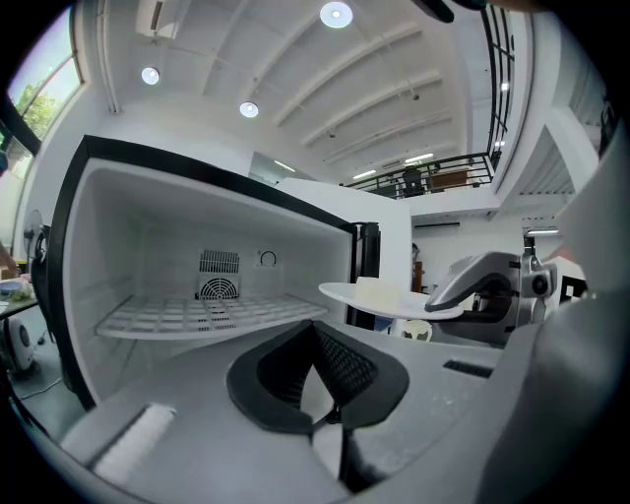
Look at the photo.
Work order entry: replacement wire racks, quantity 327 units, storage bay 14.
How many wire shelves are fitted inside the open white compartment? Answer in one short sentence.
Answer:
There is one wire shelf inside it.
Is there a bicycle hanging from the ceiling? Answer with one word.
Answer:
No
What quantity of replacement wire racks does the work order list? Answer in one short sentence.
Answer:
The work order lists 327 units.
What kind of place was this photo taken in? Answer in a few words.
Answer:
A large indoor room with white walls
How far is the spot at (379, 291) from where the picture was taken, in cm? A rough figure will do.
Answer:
13 cm
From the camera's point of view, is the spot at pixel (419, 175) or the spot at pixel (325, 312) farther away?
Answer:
The spot at pixel (419, 175)
